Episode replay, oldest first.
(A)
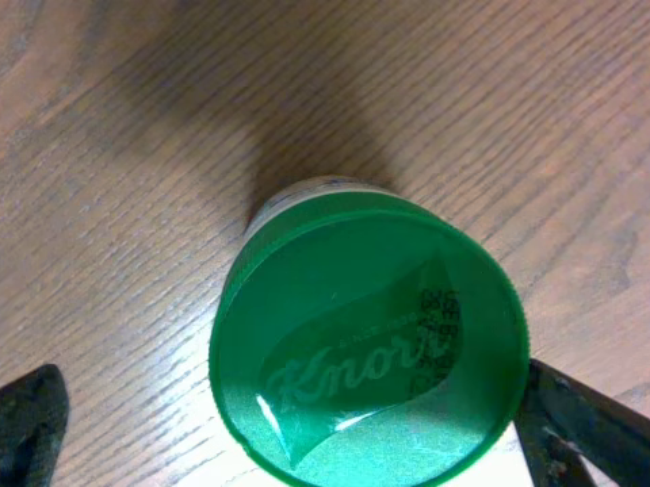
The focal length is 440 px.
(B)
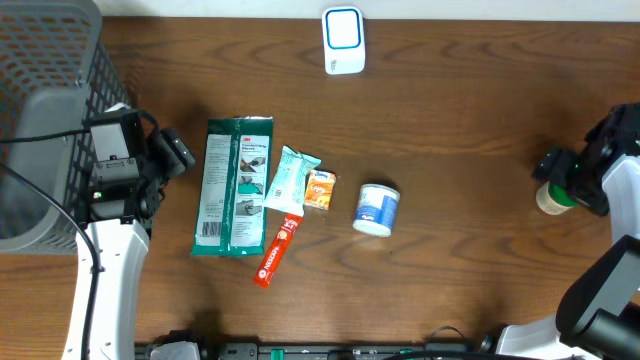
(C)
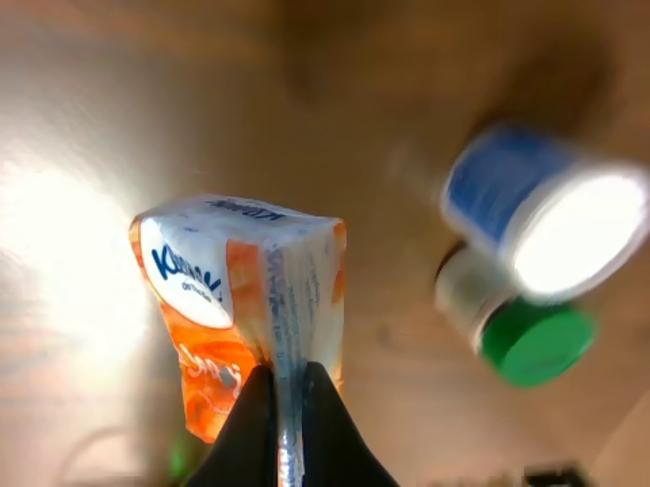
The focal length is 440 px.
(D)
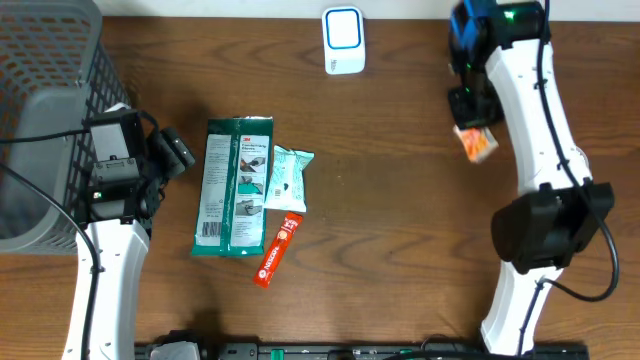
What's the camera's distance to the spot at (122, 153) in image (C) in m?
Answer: 0.221 m
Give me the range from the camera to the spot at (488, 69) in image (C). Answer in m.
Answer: 0.267 m
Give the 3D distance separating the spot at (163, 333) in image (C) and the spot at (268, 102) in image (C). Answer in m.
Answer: 0.169 m
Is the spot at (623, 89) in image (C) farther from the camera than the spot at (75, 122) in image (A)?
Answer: yes
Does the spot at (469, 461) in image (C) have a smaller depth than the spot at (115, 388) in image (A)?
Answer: no
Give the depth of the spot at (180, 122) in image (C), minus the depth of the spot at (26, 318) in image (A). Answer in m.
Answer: 0.058 m
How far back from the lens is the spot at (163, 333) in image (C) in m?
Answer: 0.291 m
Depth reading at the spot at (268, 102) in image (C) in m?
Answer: 0.233 m
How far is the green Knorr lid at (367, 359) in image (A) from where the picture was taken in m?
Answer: 0.088 m
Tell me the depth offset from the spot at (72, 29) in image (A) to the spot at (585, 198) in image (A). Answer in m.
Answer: 0.030 m
